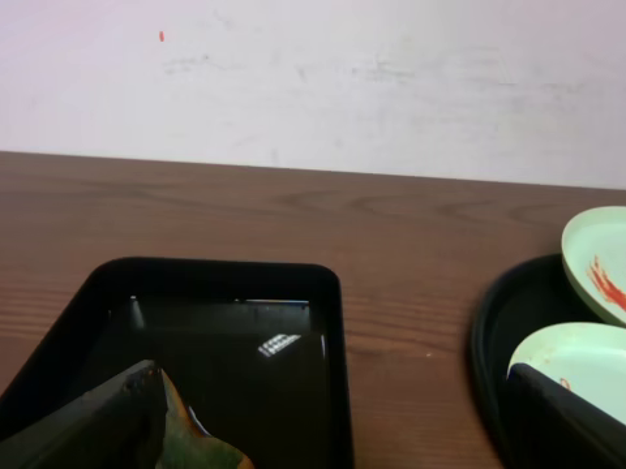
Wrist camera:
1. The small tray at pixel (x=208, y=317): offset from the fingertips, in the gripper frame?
left by 100 millimeters; down by 134 millimeters; forward by 202 millimeters
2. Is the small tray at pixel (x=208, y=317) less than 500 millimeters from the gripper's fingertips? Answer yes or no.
yes
